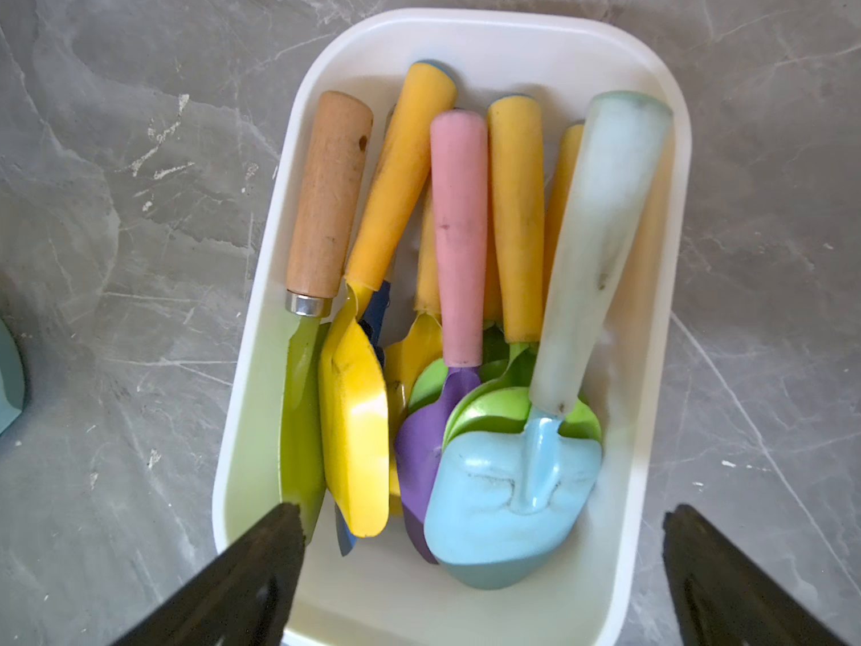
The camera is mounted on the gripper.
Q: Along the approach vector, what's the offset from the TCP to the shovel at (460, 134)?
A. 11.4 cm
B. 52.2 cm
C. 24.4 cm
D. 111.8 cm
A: A
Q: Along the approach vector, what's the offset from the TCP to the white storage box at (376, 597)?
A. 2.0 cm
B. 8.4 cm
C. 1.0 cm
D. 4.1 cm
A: D
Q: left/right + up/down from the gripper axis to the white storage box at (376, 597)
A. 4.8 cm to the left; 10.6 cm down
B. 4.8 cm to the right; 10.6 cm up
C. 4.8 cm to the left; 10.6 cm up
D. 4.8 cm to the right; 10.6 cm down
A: A
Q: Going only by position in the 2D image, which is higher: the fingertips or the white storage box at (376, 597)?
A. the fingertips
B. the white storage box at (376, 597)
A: A
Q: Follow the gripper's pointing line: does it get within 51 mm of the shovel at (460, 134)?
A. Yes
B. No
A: B
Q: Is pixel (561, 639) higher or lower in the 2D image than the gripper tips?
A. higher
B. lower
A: B
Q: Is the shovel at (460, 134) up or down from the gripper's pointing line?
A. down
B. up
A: B
